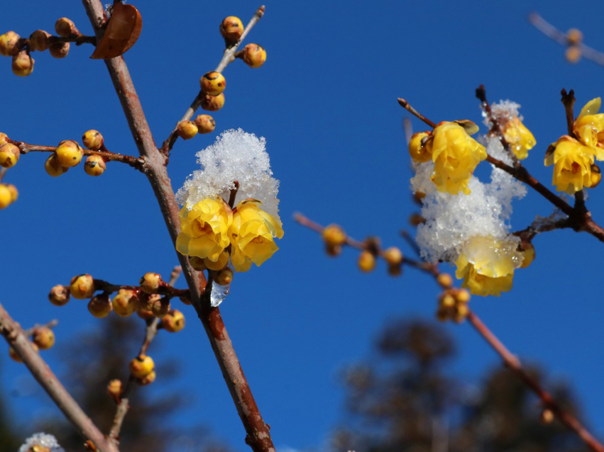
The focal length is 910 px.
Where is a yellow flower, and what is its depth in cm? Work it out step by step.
Pixel: (455, 155)
Endpoints: (451, 193), (458, 121)
Apparent span = sqrt((458 - 451)^2 + (193 - 121)^2) = 72 px
Actual span: about 1.9 cm
Distance = focal length * actual span / apparent span = 910 * 1.9 / 72 = 24.0 cm
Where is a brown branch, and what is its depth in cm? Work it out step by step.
Pixel: (218, 69)
Endpoints: (161, 153), (263, 5)
Apparent span = sqrt((263 - 161)^2 + (153 - 5)^2) = 180 px
Actual span: about 5.2 cm
Distance = focal length * actual span / apparent span = 910 * 5.2 / 180 = 26.3 cm
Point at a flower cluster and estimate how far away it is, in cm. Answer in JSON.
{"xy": [585, 149], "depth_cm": 24.9}
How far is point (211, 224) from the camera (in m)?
0.222
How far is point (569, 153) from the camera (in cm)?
24.5
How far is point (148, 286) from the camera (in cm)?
24.1
